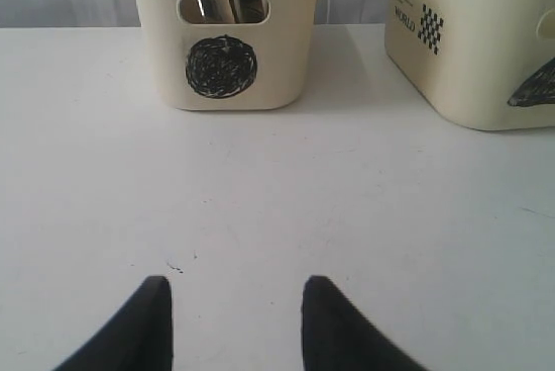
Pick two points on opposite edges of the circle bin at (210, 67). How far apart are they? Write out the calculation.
Actual size ≈ 15.4 cm
Opposite edges: (144, 34), (311, 34)
Apparent size = 311 - 144 = 167 px
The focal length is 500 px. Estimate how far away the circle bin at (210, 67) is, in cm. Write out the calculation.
Distance = focal length × actual size / apparent size = 500 × 15.4 / 167 = 46.1 cm
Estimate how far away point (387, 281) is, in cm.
32.0
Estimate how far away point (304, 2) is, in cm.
43.1
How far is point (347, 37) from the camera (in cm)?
65.2
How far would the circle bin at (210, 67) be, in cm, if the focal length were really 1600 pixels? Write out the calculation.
Distance = focal length × actual size / apparent size = 1600 × 15.4 / 167 = 147.5 cm
